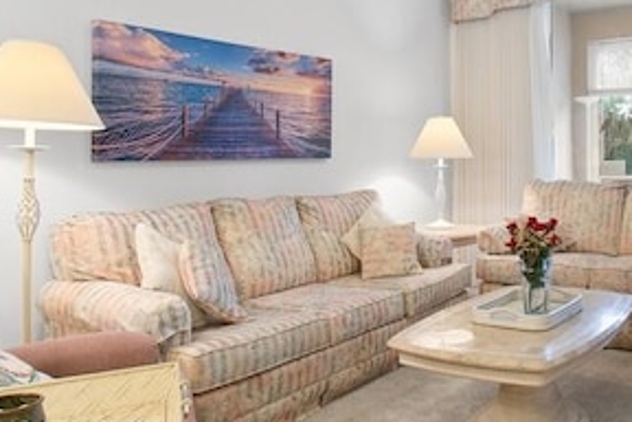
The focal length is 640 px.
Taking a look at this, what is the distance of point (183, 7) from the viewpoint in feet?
11.4

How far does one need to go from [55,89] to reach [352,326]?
5.09 ft

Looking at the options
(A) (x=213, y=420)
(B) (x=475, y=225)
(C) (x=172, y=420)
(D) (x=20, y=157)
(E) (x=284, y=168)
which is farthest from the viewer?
(B) (x=475, y=225)

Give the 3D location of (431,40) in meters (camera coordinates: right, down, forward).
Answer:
(0.96, -1.42, 5.14)

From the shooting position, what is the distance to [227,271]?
3049 mm

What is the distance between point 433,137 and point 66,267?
254cm

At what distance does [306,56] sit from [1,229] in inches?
76.5

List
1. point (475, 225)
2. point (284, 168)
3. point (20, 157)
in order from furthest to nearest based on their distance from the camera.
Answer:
point (475, 225), point (284, 168), point (20, 157)

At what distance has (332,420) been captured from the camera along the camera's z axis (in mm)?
2846

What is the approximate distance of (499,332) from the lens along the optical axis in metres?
2.48

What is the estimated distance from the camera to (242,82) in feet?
12.4

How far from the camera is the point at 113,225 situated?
3.07 metres

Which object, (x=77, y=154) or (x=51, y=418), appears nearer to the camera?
(x=51, y=418)

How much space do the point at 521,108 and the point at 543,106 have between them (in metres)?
0.20

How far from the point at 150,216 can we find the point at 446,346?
1547mm

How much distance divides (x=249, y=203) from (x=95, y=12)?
1.19m

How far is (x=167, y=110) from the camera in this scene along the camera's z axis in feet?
11.4

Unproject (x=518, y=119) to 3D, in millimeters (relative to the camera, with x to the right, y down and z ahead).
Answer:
(1663, -740, 4992)

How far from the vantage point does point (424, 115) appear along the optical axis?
5.14m

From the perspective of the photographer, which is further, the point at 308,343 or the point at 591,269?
the point at 591,269

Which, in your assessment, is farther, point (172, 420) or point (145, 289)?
point (145, 289)

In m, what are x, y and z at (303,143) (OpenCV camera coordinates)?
(-0.05, -0.43, 4.16)

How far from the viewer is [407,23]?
4.89 meters
